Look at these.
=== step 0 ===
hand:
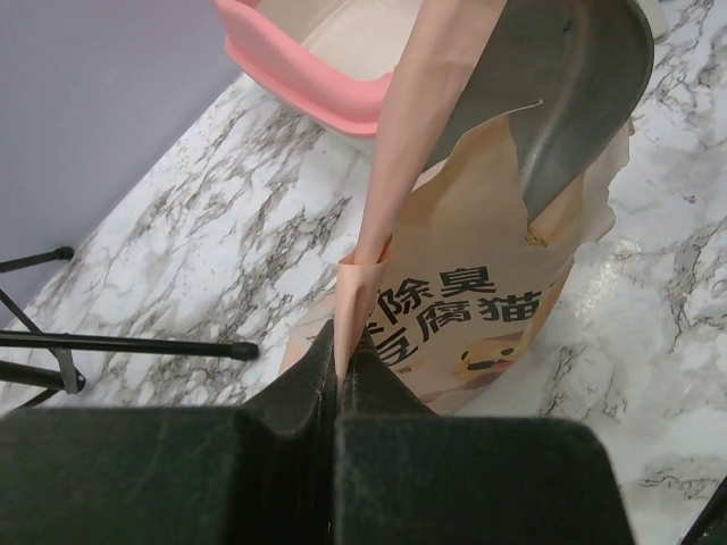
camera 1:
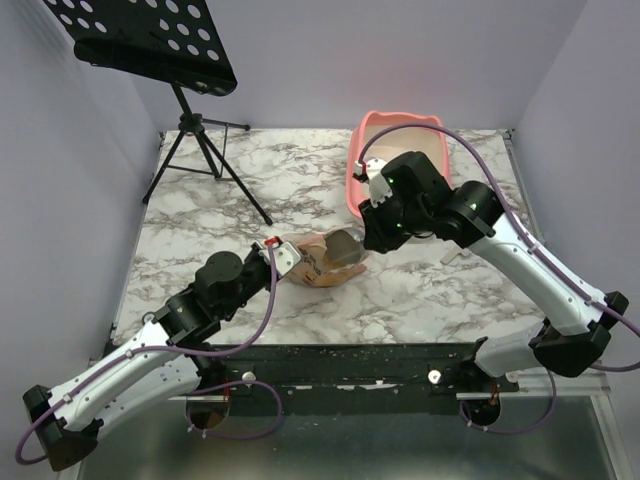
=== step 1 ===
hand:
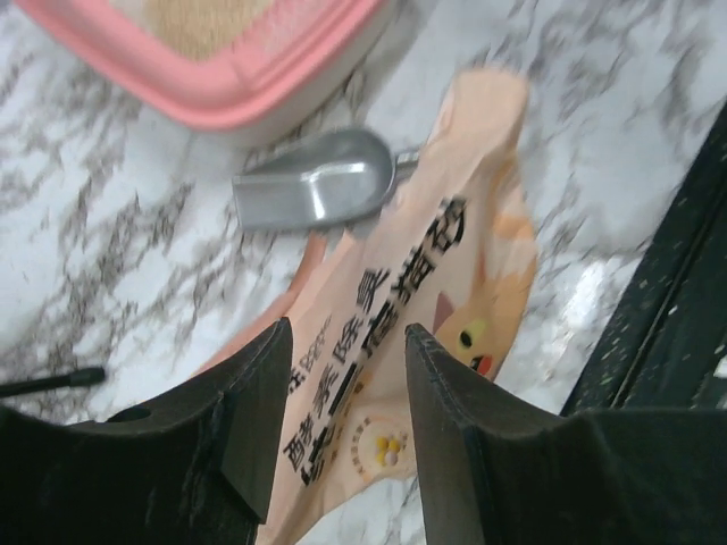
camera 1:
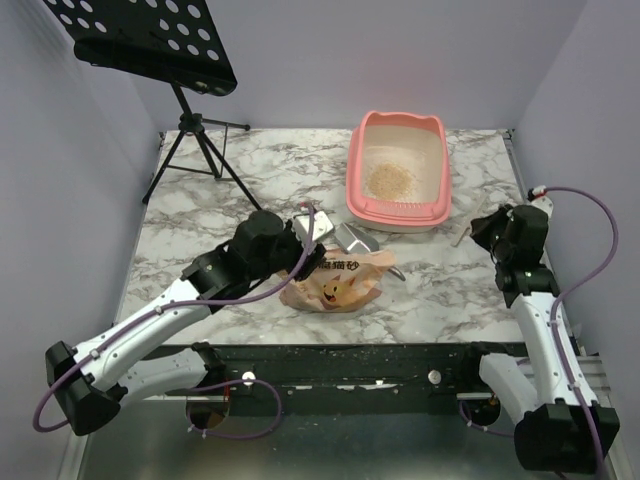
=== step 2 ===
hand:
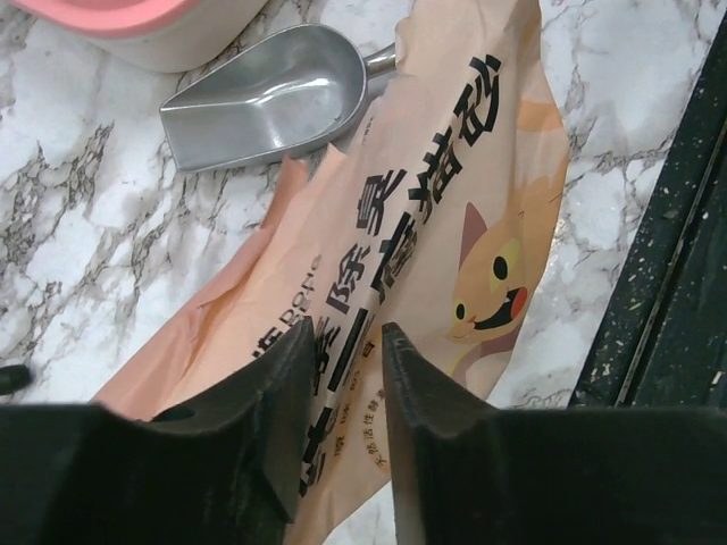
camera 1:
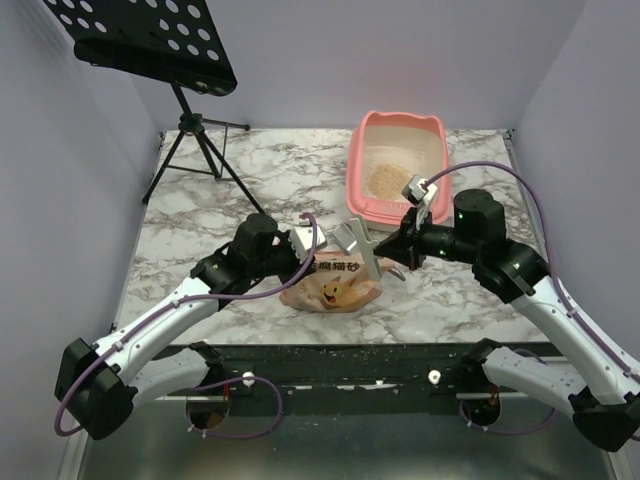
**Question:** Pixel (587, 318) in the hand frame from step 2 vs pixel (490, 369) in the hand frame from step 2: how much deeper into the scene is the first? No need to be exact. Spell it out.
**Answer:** Eight centimetres.

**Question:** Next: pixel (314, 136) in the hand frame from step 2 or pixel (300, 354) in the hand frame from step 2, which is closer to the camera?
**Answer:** Pixel (300, 354) in the hand frame from step 2.

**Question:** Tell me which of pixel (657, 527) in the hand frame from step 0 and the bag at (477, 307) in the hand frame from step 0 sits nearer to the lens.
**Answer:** The bag at (477, 307) in the hand frame from step 0.

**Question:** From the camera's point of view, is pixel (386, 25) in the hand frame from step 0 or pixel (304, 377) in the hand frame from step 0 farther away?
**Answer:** Pixel (386, 25) in the hand frame from step 0.

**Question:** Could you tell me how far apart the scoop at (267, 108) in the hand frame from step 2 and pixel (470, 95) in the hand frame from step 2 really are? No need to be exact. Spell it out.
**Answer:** Twenty-two centimetres.

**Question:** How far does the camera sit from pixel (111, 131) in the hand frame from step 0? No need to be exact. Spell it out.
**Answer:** Sixty centimetres.

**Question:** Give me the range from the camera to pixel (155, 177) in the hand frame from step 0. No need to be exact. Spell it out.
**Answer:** Sixty-three centimetres.

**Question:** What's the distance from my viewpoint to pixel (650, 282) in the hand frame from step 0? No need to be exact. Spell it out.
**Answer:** Thirty-three centimetres.

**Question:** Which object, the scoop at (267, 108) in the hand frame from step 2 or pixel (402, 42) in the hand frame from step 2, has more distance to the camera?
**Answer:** The scoop at (267, 108) in the hand frame from step 2.

